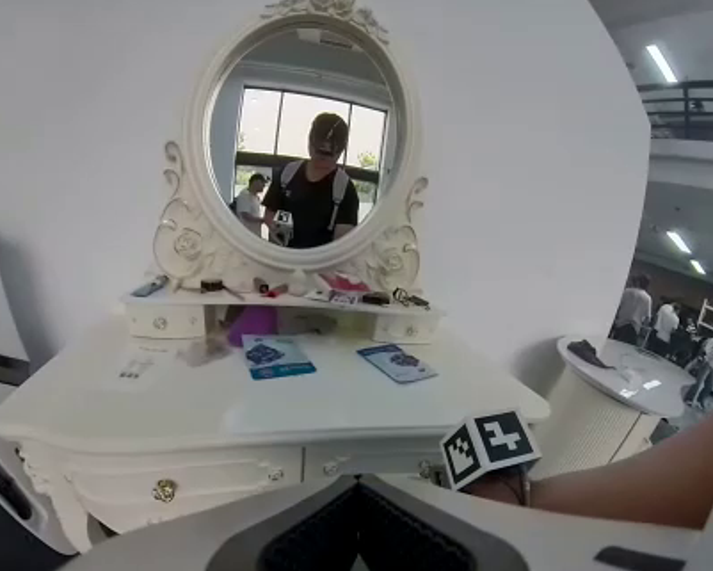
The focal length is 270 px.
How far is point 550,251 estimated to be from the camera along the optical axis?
2.936ft

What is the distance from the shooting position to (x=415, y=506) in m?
0.064

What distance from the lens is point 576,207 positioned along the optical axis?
2.929 ft

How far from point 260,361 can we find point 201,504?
25.4 centimetres

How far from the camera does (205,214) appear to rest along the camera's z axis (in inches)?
22.20

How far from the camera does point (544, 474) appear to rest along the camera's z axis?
76.0cm

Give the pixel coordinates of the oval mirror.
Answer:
(306, 130)

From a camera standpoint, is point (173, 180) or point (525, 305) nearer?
point (173, 180)

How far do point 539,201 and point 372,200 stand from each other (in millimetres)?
594

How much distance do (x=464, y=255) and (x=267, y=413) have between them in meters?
0.689

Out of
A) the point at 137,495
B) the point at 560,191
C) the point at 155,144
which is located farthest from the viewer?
the point at 560,191

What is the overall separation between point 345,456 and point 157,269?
575mm

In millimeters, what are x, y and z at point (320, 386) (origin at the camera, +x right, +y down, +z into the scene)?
(-58, 162, 408)

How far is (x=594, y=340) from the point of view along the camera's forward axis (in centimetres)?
105.5

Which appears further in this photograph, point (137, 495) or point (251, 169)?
point (251, 169)

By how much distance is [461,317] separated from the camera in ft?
2.723

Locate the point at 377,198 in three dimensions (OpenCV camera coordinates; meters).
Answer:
(0.053, -0.223, 0.691)

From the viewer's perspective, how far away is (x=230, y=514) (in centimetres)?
5.7
